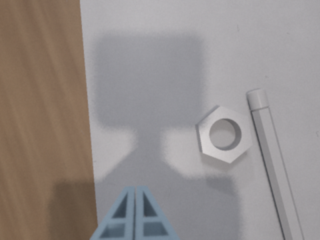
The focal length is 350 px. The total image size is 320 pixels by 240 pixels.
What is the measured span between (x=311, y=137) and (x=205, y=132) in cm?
6.2

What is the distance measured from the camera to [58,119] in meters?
0.192

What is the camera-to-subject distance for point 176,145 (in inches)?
7.58

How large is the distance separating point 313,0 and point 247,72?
5.5 centimetres

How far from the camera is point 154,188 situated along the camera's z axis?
19.1 cm

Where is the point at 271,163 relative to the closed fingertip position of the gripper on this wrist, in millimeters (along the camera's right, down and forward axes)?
(66, -1, 76)

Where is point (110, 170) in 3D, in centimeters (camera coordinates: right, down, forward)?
(-2.7, 2.8, 19.1)

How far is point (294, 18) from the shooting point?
197 mm

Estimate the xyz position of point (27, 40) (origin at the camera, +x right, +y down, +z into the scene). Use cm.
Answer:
(-7.3, -4.4, 19.3)

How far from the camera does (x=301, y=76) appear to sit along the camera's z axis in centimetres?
19.6

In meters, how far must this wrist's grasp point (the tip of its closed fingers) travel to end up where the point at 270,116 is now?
0.105

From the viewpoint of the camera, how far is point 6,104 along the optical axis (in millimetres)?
192

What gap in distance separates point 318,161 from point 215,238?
0.070 metres

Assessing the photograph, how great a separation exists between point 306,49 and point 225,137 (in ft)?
0.219

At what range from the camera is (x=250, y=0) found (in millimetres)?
197

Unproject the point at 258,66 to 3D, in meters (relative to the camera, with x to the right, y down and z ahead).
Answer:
(0.054, -0.029, 0.195)

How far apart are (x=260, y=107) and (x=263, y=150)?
23 millimetres

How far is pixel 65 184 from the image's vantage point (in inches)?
7.51

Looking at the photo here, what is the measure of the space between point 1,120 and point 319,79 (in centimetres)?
17.7

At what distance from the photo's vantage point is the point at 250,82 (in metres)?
0.195
